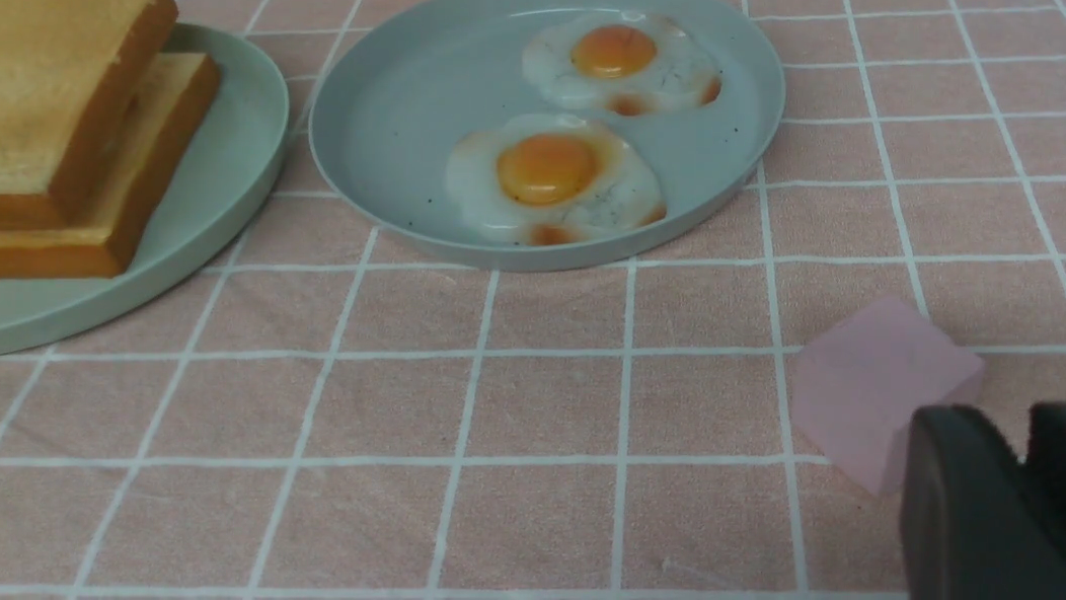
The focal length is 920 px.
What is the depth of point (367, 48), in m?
0.40
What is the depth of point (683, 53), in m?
0.40
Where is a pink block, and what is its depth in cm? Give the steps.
Location: (873, 382)
Edge pixels: (821, 449), (931, 323)
Apparent size = sqrt((931 - 821)^2 + (449 - 323)^2) = 167 px
True size: about 4.6 cm
Depth = focal length * true size / apparent size = 920 * 4.6 / 167 = 25.3 cm
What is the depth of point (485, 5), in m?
0.43
